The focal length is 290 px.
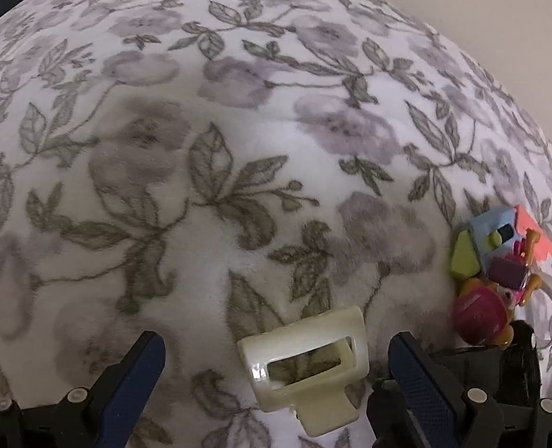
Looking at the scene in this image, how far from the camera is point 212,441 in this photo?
10.6 centimetres

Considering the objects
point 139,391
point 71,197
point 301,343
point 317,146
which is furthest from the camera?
point 317,146

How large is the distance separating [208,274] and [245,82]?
5.22 inches

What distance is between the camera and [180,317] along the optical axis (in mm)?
126

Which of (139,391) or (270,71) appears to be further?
(270,71)

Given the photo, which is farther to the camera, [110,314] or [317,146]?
[317,146]

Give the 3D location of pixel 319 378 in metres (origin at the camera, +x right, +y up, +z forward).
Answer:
(0.018, -0.062, 0.105)

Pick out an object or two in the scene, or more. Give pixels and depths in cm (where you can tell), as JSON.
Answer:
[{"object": "floral fleece blanket", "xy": [180, 165], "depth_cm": 15.4}, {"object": "cream glossy plastic hair clip", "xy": [306, 377]}]

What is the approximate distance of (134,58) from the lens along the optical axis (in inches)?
7.17

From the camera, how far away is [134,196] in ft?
0.47

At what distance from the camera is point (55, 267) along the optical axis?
121 millimetres

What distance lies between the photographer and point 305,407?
9.8 cm

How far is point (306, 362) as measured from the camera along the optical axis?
0.420 ft

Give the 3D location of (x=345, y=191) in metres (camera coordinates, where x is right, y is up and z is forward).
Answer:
(0.040, 0.019, 0.166)

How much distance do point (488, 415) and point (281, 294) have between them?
0.345 ft

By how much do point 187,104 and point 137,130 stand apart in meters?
0.04

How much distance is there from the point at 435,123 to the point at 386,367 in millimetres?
191

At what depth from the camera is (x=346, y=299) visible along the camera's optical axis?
0.467 ft
